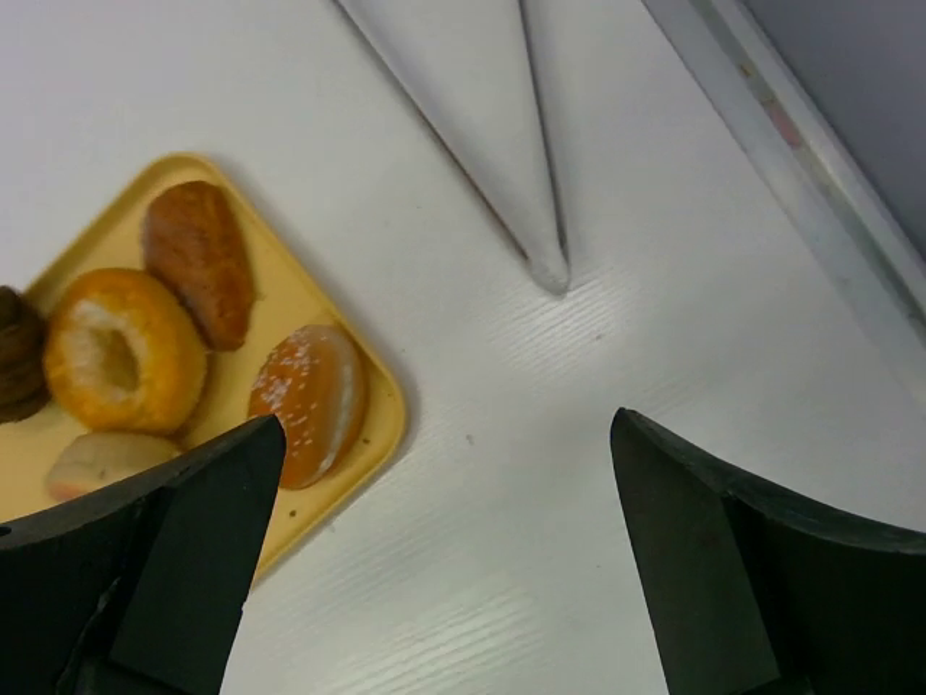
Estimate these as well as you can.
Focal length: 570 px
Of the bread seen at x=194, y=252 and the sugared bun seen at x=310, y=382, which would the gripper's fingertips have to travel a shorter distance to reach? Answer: sugared bun
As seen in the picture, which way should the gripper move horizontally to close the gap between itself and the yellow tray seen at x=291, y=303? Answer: left
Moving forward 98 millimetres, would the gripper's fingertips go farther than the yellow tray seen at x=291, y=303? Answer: no
